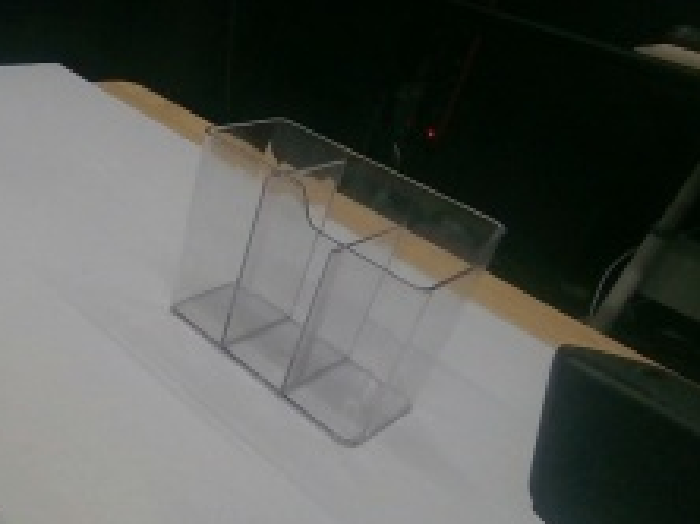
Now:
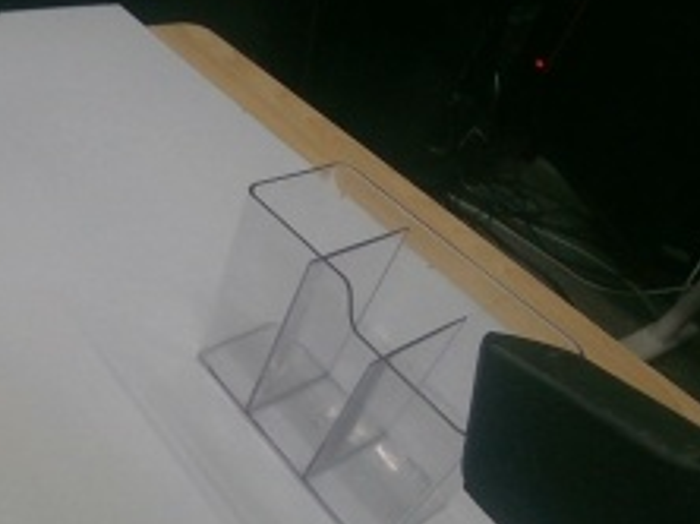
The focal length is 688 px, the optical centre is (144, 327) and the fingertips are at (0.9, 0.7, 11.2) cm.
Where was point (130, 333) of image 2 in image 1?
[105, 295]
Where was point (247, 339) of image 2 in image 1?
[212, 295]
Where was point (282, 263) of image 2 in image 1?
[234, 223]
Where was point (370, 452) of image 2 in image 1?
[337, 369]
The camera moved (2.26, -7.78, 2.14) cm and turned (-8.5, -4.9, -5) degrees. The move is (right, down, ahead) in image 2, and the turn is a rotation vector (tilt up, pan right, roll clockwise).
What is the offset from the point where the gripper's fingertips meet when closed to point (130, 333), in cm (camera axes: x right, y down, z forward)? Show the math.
Same point in image 1: (105, 295)
Lens distortion: small
With the camera's turn undone = (105, 295) rotated by (8.5, 4.9, 5) degrees = (171, 191)
Shift in y = 191 - 333 = -142 px
Pixels from centre = 191 - 327 = -136 px
Depth = (focal length · move down - pixels from centre · move ahead) / shift = (688 · (-7.78) - (-136) · 2.14) / (-142) = (-5352.64 - (-291.04)) / (-142) = -5061.6 / (-142) = 35.6 cm
Right of the camera = (x - centre x) · depth / focal length = (130 - 144) · 35.6 / 688 = -0.7 cm
Down from the camera = (y - centre y) · depth / focal length = (333 - 327) · 35.6 / 688 = 0.3 cm
From the fingertips = (right, down, depth) - fingertips = (-0.7, 0.3, 35.6) - (0.9, 0.7, 11.2) = (-1.6, -0.4, 24.4) cm
Would the fingertips close on that exact spot? no
